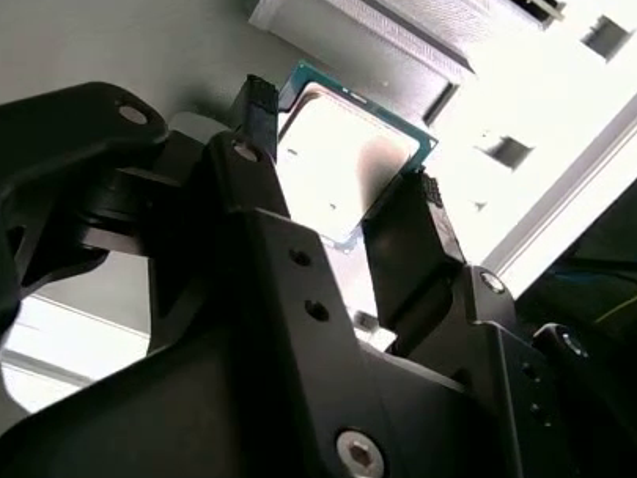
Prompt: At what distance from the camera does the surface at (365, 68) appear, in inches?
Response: Around 6.4 in.

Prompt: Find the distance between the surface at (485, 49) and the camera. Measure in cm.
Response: 17.4 cm, roughly.

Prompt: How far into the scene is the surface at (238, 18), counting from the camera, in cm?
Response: Roughly 16.1 cm from the viewpoint.

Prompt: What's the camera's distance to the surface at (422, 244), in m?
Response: Depth: 0.144 m.

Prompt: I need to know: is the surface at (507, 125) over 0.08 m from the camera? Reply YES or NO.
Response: YES.

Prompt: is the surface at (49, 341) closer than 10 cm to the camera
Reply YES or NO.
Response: NO.

